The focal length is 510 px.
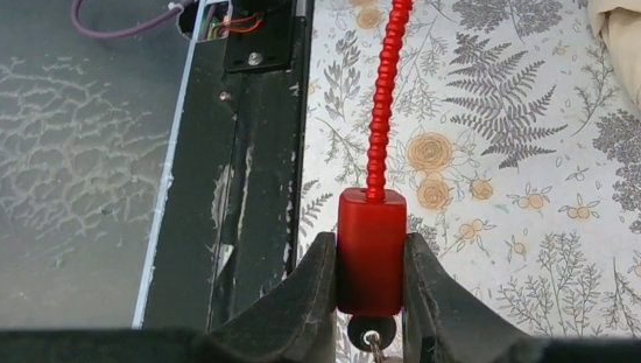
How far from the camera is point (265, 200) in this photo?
45.4 cm

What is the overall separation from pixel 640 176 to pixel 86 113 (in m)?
0.534

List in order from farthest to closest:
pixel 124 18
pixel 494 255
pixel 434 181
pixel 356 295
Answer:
pixel 124 18 > pixel 434 181 > pixel 494 255 > pixel 356 295

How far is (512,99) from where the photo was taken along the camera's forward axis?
0.436m

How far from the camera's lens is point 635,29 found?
0.386 metres

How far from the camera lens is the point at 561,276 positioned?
0.357 metres

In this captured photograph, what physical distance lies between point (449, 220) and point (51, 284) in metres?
0.350

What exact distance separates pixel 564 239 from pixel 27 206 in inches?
19.39

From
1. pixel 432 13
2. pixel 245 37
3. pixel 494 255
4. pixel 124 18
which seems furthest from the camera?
pixel 124 18

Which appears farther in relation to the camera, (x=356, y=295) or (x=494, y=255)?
(x=494, y=255)

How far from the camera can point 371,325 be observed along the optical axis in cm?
13.3

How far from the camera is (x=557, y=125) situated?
41.3cm

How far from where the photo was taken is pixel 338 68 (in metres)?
0.503

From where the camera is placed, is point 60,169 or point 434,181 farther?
point 60,169

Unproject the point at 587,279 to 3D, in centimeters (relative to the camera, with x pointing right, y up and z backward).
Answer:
(19.7, -7.2, -35.1)

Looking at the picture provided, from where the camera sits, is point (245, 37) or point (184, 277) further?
point (245, 37)

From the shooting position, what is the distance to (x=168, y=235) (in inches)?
18.06

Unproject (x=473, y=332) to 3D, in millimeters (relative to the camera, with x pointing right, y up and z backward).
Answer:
(24, -23, -75)

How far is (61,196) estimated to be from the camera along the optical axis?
0.512 metres

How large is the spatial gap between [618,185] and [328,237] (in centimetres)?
33.5

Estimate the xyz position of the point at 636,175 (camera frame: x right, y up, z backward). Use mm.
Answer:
(252, 5, -375)

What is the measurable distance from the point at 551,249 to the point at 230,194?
0.908 ft

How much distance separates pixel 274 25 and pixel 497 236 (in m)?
0.319
